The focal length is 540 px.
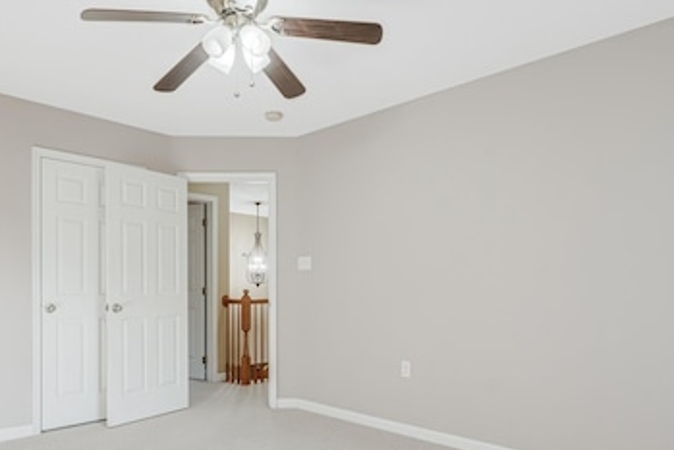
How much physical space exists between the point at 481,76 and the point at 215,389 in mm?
3904

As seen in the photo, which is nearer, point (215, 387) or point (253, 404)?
point (253, 404)

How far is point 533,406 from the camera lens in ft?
10.4

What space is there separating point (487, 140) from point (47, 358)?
3.47 meters

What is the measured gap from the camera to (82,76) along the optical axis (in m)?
3.50

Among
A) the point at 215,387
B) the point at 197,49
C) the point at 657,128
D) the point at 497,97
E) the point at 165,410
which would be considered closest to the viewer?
the point at 197,49

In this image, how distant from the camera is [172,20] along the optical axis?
2131 millimetres

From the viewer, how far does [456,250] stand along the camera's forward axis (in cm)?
368

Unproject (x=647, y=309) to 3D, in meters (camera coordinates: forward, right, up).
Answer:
(2.81, 1.59, -0.45)

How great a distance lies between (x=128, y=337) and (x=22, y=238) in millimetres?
1059

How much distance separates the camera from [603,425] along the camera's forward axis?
289cm

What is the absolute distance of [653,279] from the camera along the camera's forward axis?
2.82 metres

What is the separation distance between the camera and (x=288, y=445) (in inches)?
139

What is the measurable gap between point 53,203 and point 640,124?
386cm

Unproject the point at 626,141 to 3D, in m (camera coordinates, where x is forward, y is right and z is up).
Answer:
(2.99, 1.52, 0.42)

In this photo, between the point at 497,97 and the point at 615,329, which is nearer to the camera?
the point at 615,329

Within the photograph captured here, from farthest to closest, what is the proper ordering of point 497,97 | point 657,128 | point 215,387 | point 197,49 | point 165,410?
point 215,387
point 165,410
point 497,97
point 657,128
point 197,49

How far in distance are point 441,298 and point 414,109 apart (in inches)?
54.1

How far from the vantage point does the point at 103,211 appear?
14.0 ft

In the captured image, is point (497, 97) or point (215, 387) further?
point (215, 387)

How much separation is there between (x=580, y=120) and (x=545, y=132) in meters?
0.20

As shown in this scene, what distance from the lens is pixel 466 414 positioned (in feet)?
11.4

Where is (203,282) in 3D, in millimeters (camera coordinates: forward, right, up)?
(6234, -1578, -705)
